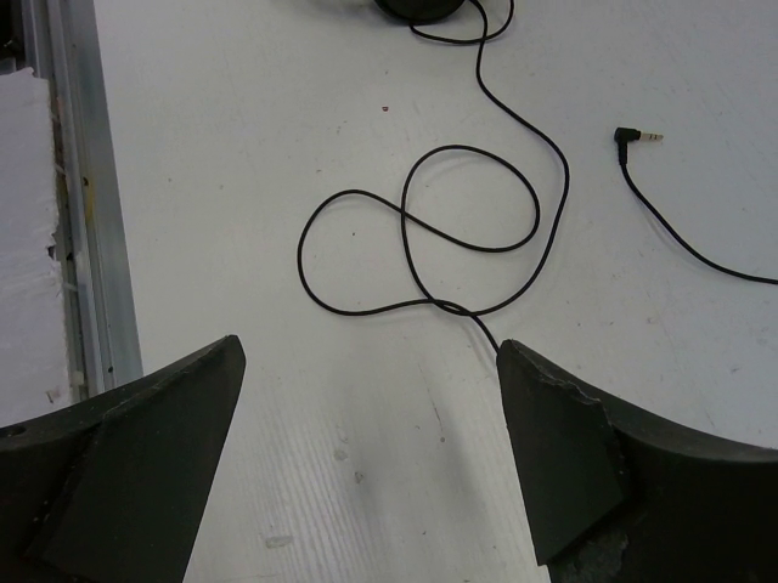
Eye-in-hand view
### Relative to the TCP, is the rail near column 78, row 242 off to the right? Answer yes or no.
No.

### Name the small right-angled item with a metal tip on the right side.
a headphone jack plug

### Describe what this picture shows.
Two black gripper fingers reach over a scuffed white surface where a thin black cable lies in loops, with an audio plug to the right and a metal rail along the left.

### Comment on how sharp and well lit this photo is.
The photo is fairly sharp and evenly lit, though slightly dim and grainy.

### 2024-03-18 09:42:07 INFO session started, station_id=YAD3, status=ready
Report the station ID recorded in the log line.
The station ID is YAD3.

